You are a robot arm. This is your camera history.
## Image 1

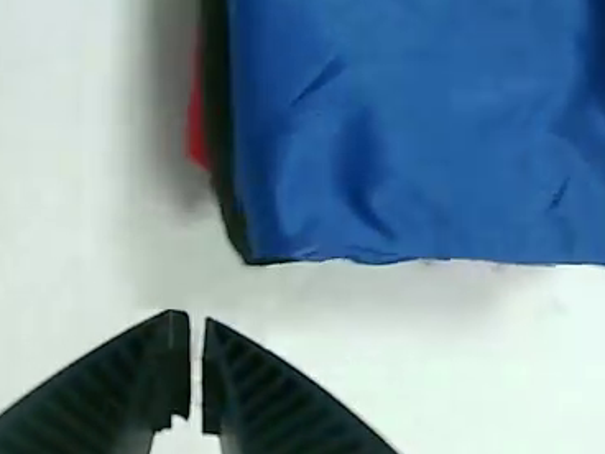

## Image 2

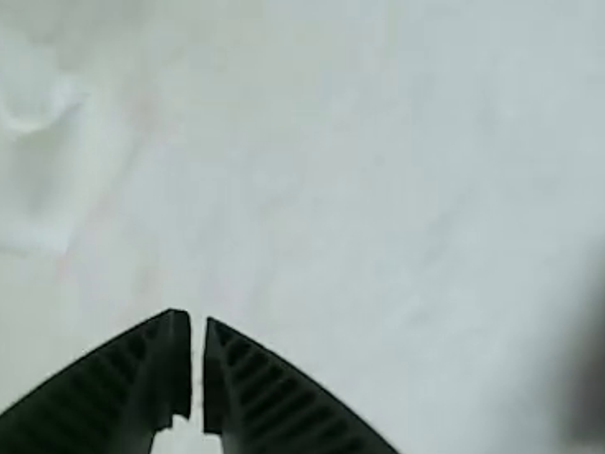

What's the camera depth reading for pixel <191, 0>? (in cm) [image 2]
20.3 cm.
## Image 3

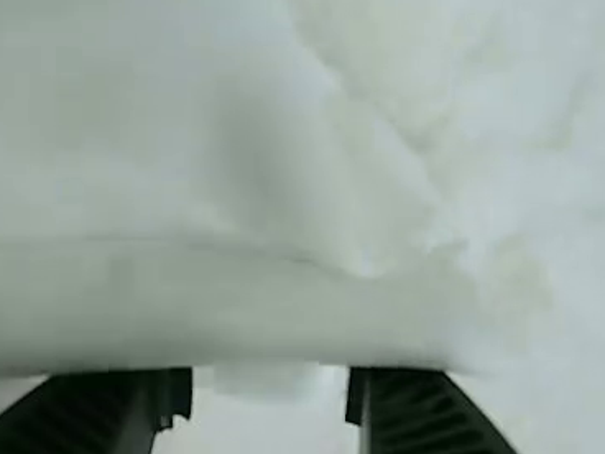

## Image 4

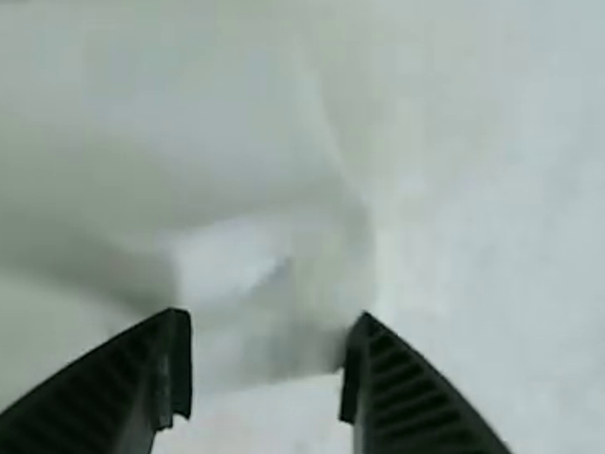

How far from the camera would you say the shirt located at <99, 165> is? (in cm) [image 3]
13.0 cm.
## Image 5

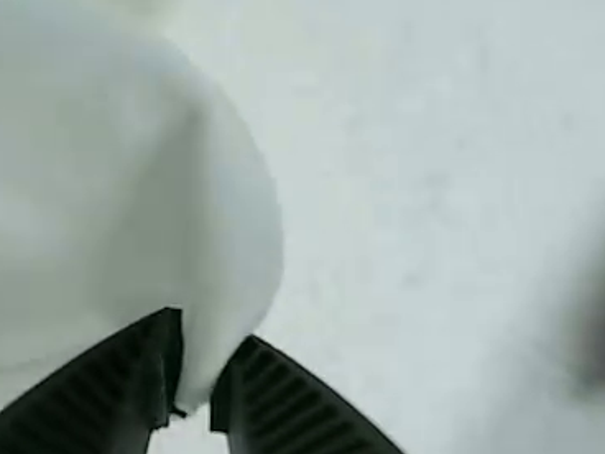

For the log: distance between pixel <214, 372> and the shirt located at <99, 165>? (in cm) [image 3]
4.4 cm.
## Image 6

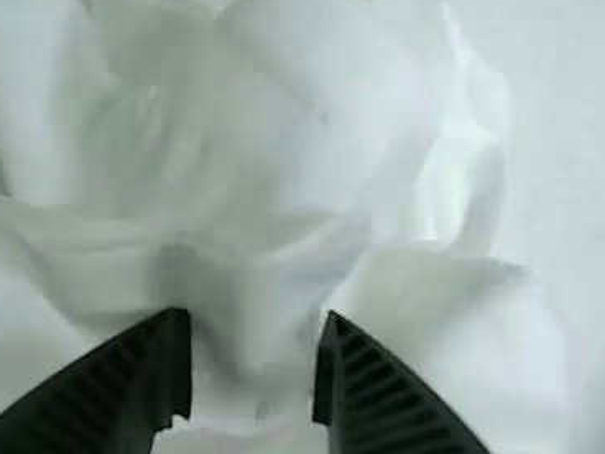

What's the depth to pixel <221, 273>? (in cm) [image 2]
21.6 cm.
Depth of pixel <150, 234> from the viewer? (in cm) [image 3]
13.5 cm.
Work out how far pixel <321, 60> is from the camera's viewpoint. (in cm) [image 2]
21.1 cm.
